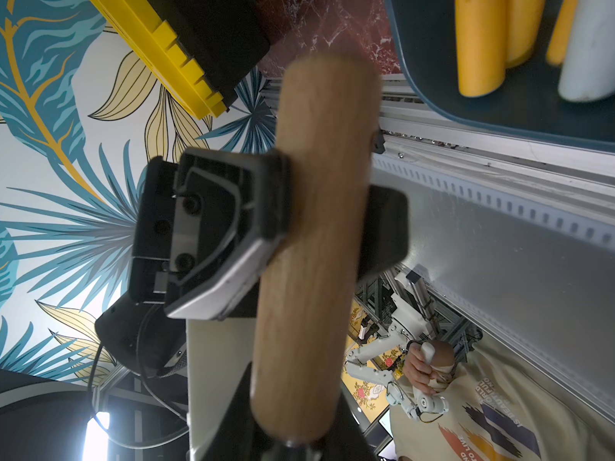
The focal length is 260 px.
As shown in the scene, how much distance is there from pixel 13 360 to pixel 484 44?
104.8cm

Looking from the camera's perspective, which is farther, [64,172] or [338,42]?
[64,172]

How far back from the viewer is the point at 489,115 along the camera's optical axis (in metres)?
0.184

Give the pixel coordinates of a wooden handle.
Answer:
[326, 119]

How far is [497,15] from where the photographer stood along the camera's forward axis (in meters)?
0.154

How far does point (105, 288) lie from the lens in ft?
2.152

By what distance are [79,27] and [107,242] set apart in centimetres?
42.6

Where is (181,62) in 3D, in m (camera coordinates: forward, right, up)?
(0.375, -0.192, 0.237)

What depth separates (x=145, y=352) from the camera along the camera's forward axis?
0.539ft

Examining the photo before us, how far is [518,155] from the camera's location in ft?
0.870

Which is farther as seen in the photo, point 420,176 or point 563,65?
point 420,176

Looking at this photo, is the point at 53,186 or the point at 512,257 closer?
the point at 512,257

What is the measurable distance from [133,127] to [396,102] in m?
0.549

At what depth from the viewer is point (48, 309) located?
0.599m

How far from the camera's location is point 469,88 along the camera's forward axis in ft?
0.609

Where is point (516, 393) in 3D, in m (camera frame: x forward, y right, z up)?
(0.995, 0.735, -0.541)

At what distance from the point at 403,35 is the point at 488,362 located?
1272 mm

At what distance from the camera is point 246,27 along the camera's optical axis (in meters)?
0.421
